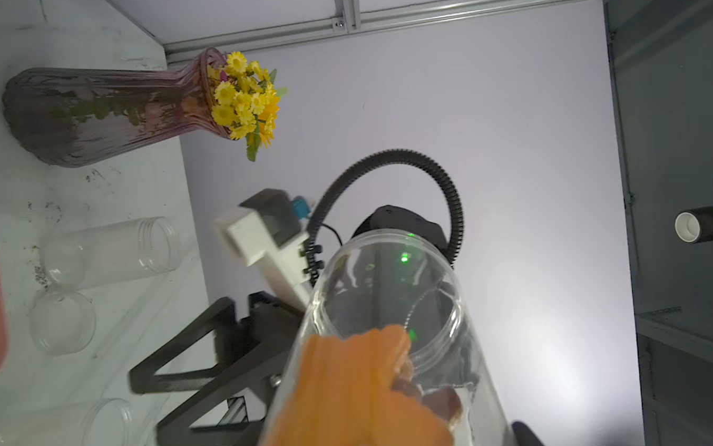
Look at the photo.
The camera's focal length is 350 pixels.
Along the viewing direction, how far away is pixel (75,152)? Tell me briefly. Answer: Measured from the camera, pixel (75,152) is 0.440 m away.
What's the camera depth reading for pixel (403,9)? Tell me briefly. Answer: Pixel (403,9) sits 0.779 m from the camera.
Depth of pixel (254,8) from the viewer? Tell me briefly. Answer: Pixel (254,8) has a depth from the camera of 0.721 m.
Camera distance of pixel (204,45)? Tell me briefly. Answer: Along the camera's viewing axis, pixel (204,45) is 0.796 m out.
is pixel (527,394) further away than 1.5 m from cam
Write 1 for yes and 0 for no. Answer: 0
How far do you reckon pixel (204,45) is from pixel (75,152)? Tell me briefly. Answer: In the real scene, pixel (204,45) and pixel (75,152) are separated by 0.448 m, point to point.
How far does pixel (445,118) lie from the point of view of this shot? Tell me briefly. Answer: In this image, the depth of pixel (445,118) is roughly 0.794 m.
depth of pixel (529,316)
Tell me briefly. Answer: Pixel (529,316) sits 0.786 m from the camera.
